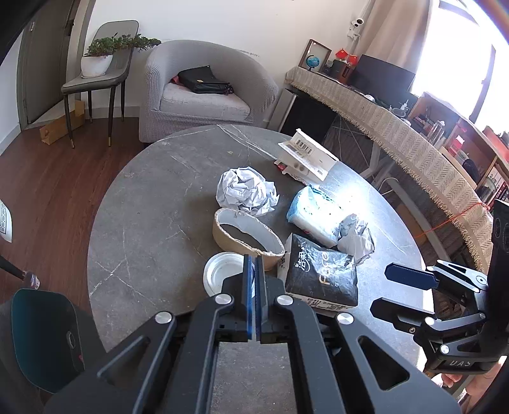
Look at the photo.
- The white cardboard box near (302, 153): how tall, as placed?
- It's 47mm tall.
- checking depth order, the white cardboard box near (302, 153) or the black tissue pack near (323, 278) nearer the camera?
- The black tissue pack.
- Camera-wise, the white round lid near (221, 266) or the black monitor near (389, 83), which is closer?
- The white round lid is closer to the camera.
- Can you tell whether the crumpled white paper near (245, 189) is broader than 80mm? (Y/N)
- N
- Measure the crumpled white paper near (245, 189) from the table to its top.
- It's 38mm tall.
